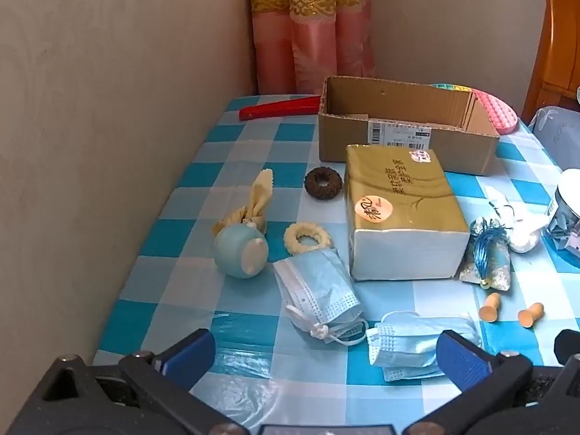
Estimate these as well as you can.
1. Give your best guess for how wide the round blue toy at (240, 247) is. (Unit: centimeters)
5
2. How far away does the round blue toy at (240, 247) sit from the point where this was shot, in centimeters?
27
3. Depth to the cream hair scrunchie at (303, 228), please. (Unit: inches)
13
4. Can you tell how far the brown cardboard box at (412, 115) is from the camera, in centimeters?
49
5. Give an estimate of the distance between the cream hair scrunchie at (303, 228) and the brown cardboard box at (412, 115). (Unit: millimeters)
293
